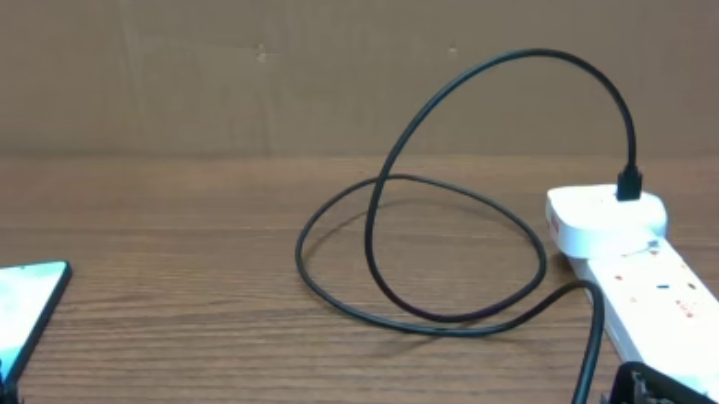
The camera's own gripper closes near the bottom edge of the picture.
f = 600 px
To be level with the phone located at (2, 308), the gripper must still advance 27 cm.
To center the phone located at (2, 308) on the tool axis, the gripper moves 23 cm to the left and 19 cm down.
